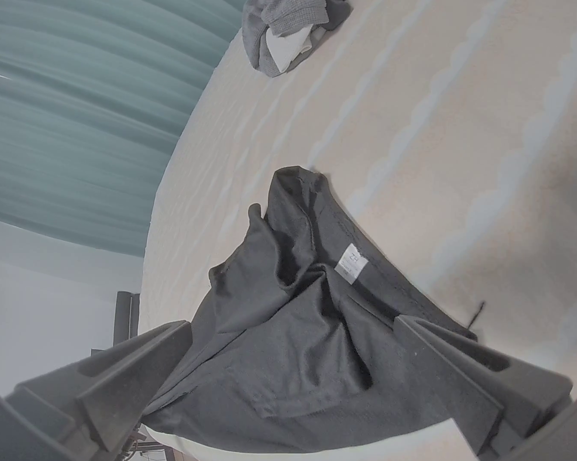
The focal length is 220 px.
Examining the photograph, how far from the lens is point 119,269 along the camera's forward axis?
6.973 ft

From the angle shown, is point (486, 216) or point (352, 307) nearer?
point (486, 216)

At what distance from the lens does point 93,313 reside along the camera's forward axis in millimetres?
1909

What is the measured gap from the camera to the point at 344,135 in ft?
0.62

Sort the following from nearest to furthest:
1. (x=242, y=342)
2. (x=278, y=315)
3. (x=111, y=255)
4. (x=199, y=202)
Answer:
(x=278, y=315)
(x=242, y=342)
(x=199, y=202)
(x=111, y=255)

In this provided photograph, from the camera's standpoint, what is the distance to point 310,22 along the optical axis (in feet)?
0.68

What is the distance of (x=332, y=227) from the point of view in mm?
178

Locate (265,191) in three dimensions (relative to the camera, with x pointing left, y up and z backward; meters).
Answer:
(0.028, 0.047, -0.271)

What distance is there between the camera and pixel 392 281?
13.3 cm

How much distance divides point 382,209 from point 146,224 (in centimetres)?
244.8

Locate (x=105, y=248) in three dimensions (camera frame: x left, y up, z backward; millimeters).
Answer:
(2065, -235, -2089)

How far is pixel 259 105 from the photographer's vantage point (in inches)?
13.83

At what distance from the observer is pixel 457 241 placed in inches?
4.23

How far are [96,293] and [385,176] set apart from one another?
2.90 metres

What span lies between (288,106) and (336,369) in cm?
29.7

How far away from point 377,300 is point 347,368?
47 millimetres

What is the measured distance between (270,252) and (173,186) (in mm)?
849

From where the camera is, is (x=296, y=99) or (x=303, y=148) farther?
(x=296, y=99)

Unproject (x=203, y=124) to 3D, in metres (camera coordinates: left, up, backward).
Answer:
(0.312, 0.381, -0.727)

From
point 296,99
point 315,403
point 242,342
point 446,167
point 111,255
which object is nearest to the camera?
point 446,167

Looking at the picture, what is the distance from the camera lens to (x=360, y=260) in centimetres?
15.5

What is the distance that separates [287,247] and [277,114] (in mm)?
205
